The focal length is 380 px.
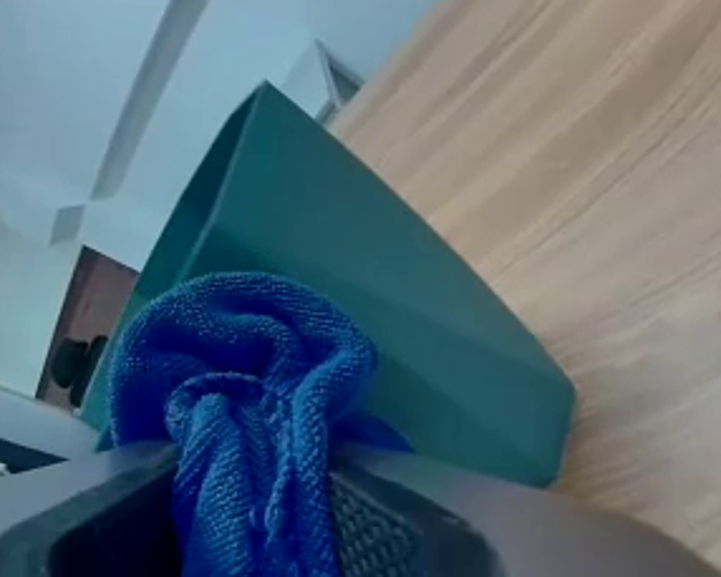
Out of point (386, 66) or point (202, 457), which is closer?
point (202, 457)

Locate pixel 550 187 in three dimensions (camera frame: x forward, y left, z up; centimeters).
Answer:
(37.1, -19.0, 9.4)

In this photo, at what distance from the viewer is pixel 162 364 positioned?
9.3 cm

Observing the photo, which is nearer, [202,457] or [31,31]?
[202,457]

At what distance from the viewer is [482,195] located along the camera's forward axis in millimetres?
443

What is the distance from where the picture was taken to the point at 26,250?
2401mm

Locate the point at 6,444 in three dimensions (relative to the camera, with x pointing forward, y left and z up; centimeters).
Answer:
(8.9, 11.4, -5.8)

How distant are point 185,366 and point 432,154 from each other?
20.85 inches

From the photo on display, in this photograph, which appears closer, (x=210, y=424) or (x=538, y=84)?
(x=210, y=424)

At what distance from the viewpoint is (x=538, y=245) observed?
360mm

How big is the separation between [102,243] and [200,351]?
3.07m

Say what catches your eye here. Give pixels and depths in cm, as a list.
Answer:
- blue cloth (245,366): 9.7 cm

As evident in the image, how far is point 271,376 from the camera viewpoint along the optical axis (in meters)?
0.10

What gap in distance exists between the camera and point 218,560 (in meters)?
0.07

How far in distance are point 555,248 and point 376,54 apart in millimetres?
1997

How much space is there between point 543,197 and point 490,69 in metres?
0.26

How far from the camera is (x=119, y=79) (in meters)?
1.66

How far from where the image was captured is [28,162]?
1.86 m
